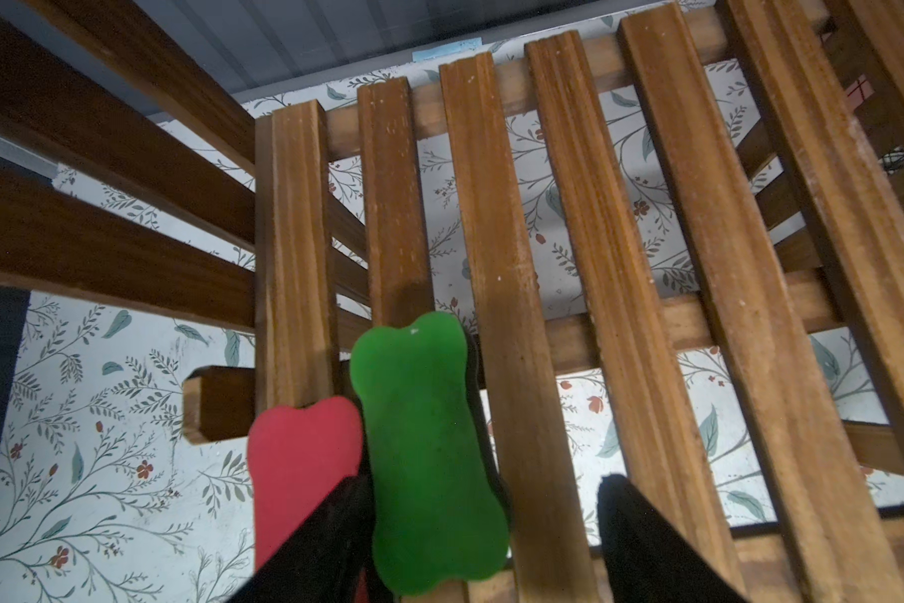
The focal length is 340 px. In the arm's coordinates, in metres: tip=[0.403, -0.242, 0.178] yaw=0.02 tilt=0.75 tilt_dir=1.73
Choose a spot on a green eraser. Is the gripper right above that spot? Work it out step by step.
Green eraser: at (440, 536)
Where the gripper would land: (479, 492)
Error right in the picture ≈ -0.011 m
Error up in the picture ≈ -0.011 m
Picture right, in the arm's axes = (cos(yaw), sin(yaw)) = (cos(0.02), sin(0.02)) = (1.000, 0.020)
Picture up, in the arm's axes = (-sin(yaw), cos(yaw)) = (-0.020, 1.000)
Move = error right * picture right + error up * picture up = -0.011 * (1.000, 0.020) + (-0.011) * (-0.020, 1.000) = (-0.011, -0.011) m
New position = tip + move = (0.403, -0.242) + (-0.011, -0.011) = (0.392, -0.253) m
Distance to move = sqrt((-0.011)^2 + (-0.011)^2) = 0.016 m
Lined up (within 0.02 m)? 0.016 < 0.02, so yes
